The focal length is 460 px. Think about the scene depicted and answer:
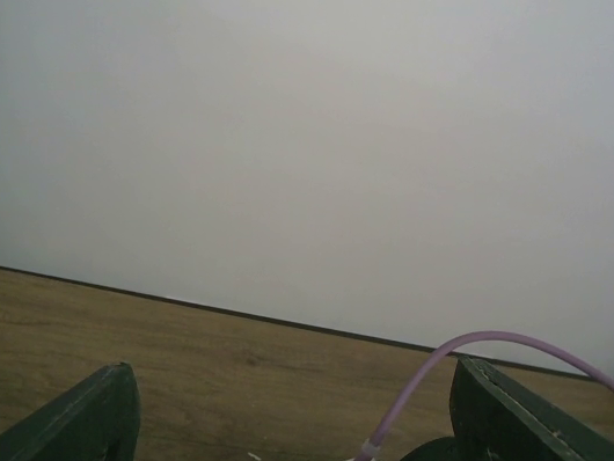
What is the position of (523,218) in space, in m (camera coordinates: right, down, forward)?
(0.336, -0.019, 0.714)

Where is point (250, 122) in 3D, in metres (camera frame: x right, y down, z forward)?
(-0.074, -0.143, 0.596)

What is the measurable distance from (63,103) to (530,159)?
0.65 m

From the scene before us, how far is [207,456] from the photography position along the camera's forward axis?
18.68 inches

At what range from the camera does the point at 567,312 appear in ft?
2.67

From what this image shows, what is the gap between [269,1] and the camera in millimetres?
534

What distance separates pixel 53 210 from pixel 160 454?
36.6cm

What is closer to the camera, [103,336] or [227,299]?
[103,336]

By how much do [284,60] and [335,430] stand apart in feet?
1.52

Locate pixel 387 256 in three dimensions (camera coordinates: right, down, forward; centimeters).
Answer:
(12.5, 4.0, 71.5)

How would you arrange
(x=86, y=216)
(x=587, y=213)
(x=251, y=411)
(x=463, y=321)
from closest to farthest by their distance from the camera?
1. (x=251, y=411)
2. (x=86, y=216)
3. (x=587, y=213)
4. (x=463, y=321)

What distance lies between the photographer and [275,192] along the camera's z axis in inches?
25.42

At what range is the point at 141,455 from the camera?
0.45m

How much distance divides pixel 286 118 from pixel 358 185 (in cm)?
14.2

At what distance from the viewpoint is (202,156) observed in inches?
24.00

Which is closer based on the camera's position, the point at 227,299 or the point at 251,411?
the point at 251,411

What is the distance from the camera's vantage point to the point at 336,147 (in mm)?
626

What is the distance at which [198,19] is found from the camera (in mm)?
533

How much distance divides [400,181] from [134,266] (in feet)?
1.35

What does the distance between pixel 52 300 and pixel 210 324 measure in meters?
0.21

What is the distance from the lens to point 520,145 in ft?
2.16

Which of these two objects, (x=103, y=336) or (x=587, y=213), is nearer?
(x=103, y=336)

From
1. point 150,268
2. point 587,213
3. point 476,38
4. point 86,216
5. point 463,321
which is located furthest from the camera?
point 463,321
